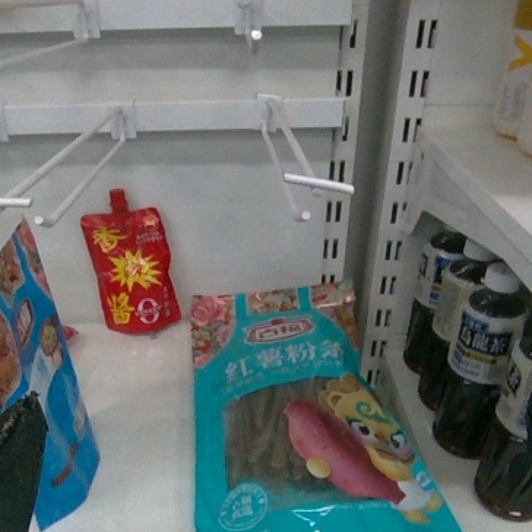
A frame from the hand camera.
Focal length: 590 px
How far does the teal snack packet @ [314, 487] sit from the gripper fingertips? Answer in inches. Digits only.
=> 15.1
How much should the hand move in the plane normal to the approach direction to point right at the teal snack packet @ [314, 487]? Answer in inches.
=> right: 2.4, down: 11.5
